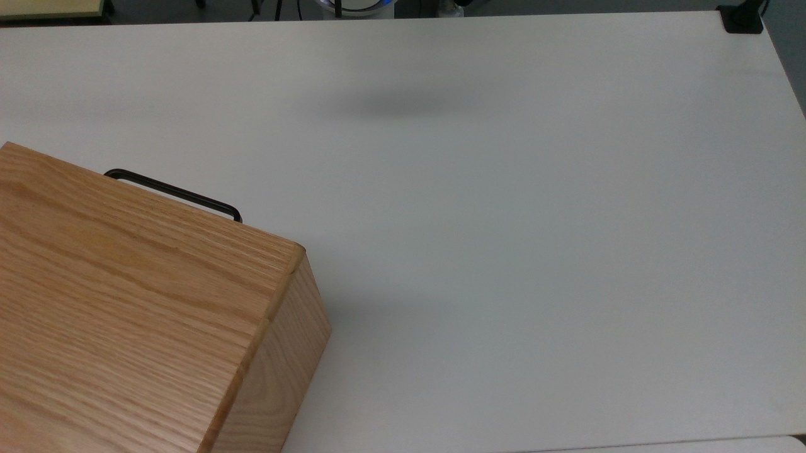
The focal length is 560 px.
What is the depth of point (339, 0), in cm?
63.5
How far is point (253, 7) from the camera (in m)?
0.634
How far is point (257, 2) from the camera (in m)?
0.637
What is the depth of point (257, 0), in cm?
63.7
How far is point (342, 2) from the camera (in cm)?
63.7
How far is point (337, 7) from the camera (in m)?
0.637
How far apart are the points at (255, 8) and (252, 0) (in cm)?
1.1
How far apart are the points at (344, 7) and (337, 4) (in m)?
0.012
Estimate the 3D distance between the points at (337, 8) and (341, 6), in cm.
0.6
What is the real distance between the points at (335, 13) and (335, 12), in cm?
0.1
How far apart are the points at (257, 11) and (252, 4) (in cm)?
1.2
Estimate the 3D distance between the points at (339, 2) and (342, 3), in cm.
0.4
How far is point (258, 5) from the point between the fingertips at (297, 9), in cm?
4.4
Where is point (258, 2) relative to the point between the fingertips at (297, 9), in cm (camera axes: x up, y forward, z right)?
0.3, -1.0, -4.3
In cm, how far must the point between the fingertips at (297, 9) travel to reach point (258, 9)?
4.4
